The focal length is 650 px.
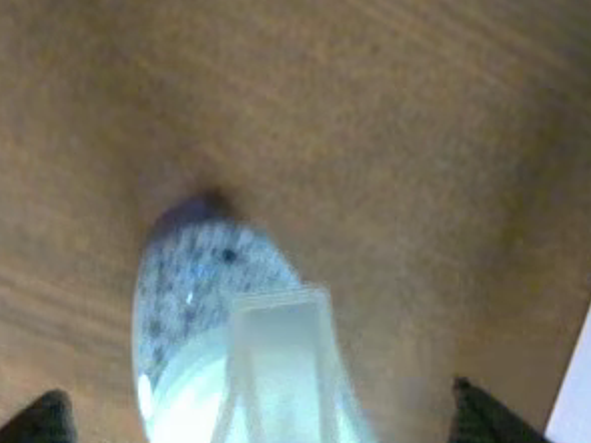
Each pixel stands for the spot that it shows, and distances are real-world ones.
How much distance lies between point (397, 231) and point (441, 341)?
0.05 m

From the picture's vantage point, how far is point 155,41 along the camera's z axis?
0.779 feet

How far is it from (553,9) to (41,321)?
0.776 feet

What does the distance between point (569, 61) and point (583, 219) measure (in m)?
0.07

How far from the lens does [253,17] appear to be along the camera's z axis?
243 mm

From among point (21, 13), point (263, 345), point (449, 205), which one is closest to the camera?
point (263, 345)

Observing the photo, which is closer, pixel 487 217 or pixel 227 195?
pixel 227 195

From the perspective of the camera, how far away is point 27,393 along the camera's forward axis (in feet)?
0.79

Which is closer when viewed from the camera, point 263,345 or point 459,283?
point 263,345

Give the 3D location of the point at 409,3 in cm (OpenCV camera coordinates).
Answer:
(4.5, -8.6, 25.4)

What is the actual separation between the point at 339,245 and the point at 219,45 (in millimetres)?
90

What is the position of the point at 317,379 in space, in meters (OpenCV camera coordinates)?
(0.003, 0.021, 0.088)

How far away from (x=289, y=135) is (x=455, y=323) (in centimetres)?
10.2

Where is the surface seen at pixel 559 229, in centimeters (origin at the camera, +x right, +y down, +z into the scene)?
(10.9, 0.3, 27.3)

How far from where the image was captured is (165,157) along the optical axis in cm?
24.1

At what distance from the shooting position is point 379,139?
25.6cm

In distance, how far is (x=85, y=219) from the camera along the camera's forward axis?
238 millimetres

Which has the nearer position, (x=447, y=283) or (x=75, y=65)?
(x=75, y=65)

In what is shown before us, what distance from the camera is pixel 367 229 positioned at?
0.26 m

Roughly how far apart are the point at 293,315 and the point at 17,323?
183mm

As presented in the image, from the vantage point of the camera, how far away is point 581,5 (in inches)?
10.55

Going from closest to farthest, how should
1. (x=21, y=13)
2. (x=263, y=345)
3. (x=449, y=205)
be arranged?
1. (x=263, y=345)
2. (x=21, y=13)
3. (x=449, y=205)

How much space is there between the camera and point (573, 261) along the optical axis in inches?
10.86
